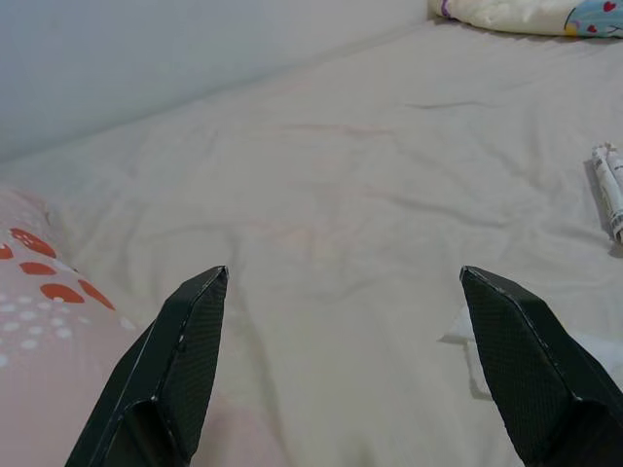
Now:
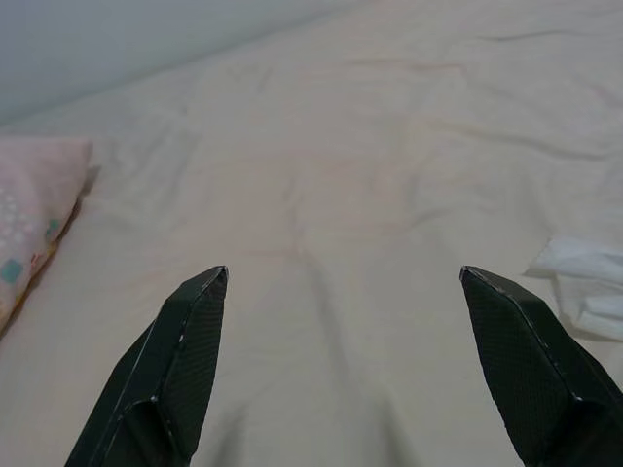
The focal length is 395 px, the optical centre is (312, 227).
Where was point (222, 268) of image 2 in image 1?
on the gripper
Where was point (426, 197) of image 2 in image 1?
[361, 265]
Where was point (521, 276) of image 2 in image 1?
[438, 342]
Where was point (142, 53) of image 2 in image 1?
[94, 109]
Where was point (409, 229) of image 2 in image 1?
[345, 297]
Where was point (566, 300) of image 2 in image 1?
[473, 364]
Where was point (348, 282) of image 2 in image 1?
[289, 352]
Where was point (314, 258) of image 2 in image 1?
[259, 328]
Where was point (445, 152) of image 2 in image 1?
[378, 220]
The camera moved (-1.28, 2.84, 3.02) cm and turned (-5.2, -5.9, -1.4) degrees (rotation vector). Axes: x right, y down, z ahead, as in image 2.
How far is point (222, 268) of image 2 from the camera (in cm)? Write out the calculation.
Same point in image 1: it moves with the camera, so can't triangulate
Depth ≈ 10.8 cm
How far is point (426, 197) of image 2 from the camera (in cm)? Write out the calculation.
Same point in image 1: (361, 265)
Lens distortion: small
Without the rotation = (361, 265) rotated by (5.2, 5.9, 1.4) degrees = (402, 231)
Shift in y = 231 - 197 = 34 px
Pixels from centre = 231 - 227 = 4 px
Depth = (focal length · move down - pixels from centre · move ahead) / shift = (395 · 2.84 - 4 · 3.02) / 34 = (1121.8 - 12.08) / 34 = 1109.72 / 34 = 32.6 cm
